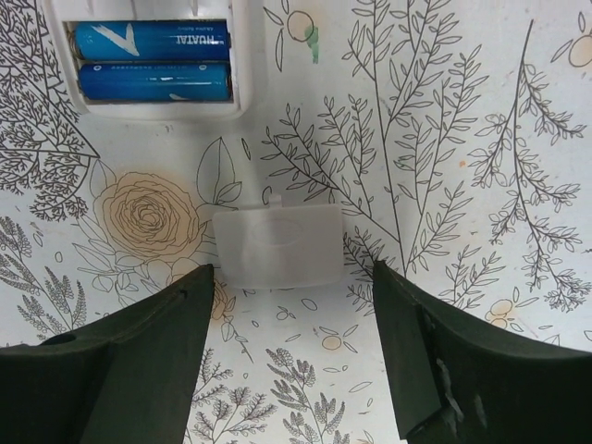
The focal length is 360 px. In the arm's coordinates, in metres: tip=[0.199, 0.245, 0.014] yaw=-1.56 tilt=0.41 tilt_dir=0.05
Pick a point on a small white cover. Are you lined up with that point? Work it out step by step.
Small white cover: pixel (280, 247)
Going straight down, the gripper lands at: (293, 269)
Gap right in the picture ≈ -0.005 m
Gap up in the picture ≈ 0.010 m
Picture right, in the arm's axes = (cos(yaw), sin(yaw)) = (cos(-1.56), sin(-1.56)) = (0.011, -1.000)
Picture up, in the arm's axes = (-sin(yaw), cos(yaw)) = (1.000, 0.011)
Move = gap right · picture right + gap up · picture up = -0.005 · (0.011, -1.000) + 0.010 · (1.000, 0.011) = (0.010, 0.005) m
Target = tip + move = (0.199, 0.245) + (0.010, 0.005) = (0.209, 0.250) m
Length of the move = √(0.010² + 0.005²) = 0.011 m
Lined up (within 0.02 m)? 0.011 < 0.02, so yes
